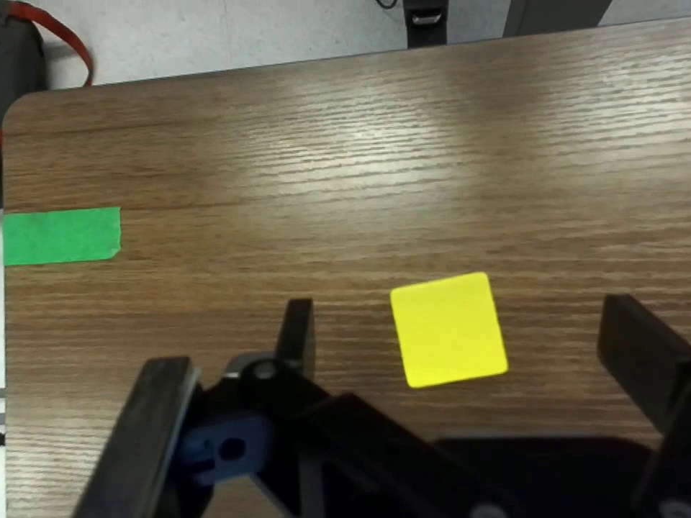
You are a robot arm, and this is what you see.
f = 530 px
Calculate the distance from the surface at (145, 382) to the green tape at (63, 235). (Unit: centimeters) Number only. 18.0
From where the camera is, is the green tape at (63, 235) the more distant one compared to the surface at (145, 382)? yes
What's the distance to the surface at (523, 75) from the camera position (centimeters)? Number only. 22.1
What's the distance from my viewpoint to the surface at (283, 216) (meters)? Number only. 0.236
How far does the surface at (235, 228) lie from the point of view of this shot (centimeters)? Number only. 24.1
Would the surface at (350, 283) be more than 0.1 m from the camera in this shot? yes
